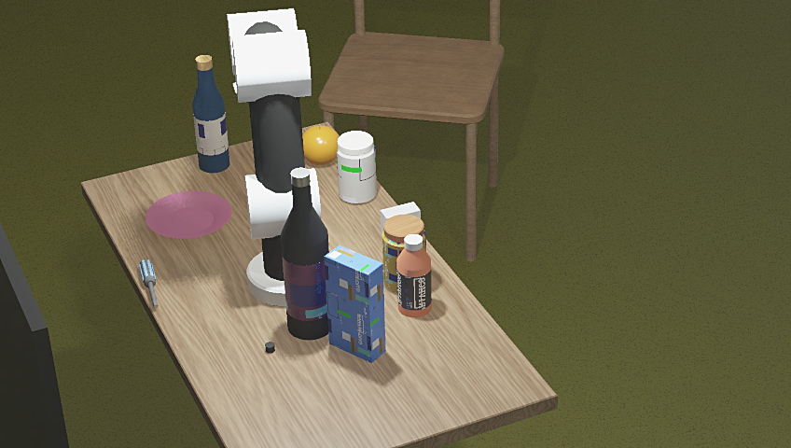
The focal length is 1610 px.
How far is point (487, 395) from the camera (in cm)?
251.9
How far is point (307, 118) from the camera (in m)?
5.036
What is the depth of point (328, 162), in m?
3.077
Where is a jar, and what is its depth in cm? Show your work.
Position in the image: (356, 167)
Edges: (355, 131), (357, 203)
Apparent size = √((357 − 355)² + (203 − 131)²) = 72 px
Real size ≈ 13.4 cm
Distance = focal length × real size / apparent size = 1610 × 13.4 / 72 = 299.6 cm
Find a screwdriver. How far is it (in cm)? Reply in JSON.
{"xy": [148, 279], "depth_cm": 276.4}
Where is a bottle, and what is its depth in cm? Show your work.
Position in the image: (304, 263)
Edges: (282, 255), (328, 252)
Apparent size = √((328 − 282)² + (255 − 252)²) = 46 px
Real size ≈ 7.4 cm
Distance = focal length × real size / apparent size = 1610 × 7.4 / 46 = 259.0 cm
